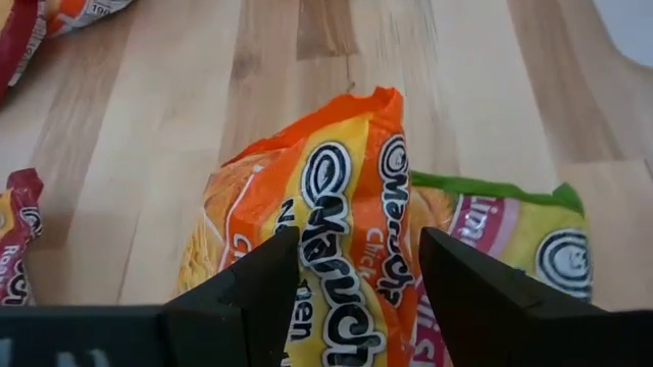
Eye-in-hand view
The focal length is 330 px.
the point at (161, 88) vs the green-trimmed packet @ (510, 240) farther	the point at (161, 88)
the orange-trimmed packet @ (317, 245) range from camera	0.104 meters
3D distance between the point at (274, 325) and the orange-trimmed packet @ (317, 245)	0.032 meters
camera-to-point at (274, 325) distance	0.075 meters
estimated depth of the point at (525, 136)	0.166 meters
